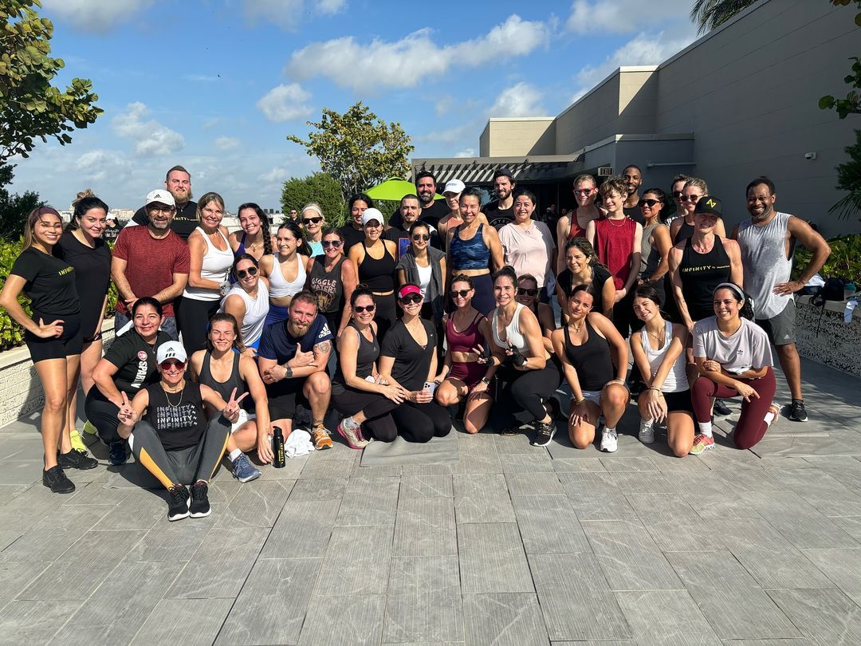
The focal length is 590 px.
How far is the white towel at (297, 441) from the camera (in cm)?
435.9
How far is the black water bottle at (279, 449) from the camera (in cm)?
410.9
